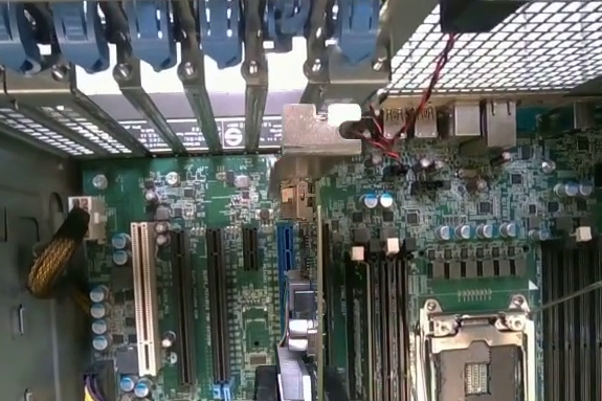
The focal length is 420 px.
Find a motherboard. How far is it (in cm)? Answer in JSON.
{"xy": [205, 264], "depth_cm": 24.0}
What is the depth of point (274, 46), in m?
0.131
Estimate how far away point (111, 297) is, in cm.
23.7
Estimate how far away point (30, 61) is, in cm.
12.0
